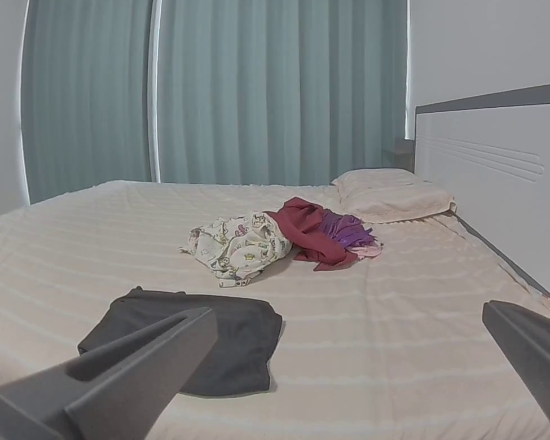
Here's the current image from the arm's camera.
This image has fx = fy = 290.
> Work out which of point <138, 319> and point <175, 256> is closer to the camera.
Point <138, 319>
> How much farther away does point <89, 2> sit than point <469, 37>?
1102 mm
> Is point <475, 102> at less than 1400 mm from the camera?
Yes
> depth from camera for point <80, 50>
1970 mm
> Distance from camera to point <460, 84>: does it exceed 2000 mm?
No
